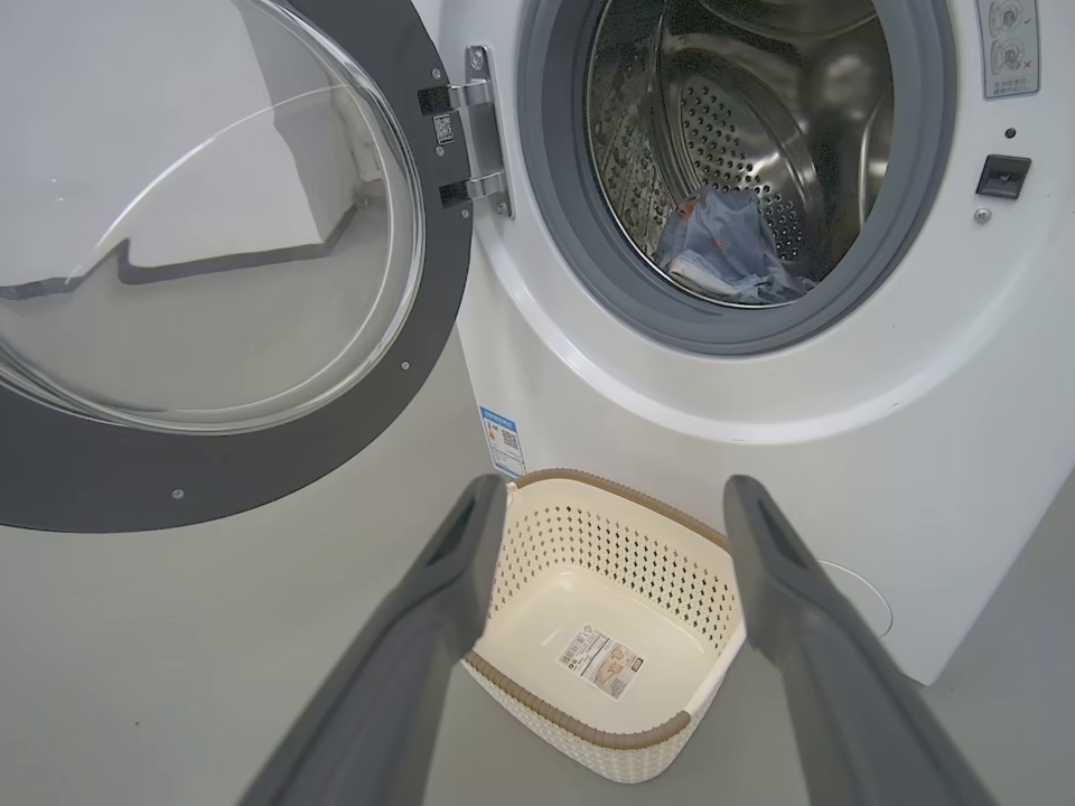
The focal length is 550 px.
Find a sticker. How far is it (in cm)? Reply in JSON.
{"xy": [599, 658], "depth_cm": 53.7}
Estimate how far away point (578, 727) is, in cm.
36.0
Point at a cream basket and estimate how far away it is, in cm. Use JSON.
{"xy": [614, 566], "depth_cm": 60.4}
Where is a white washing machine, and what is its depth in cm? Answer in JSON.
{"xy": [201, 177], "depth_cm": 34.0}
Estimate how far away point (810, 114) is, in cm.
61.5
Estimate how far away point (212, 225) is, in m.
0.355
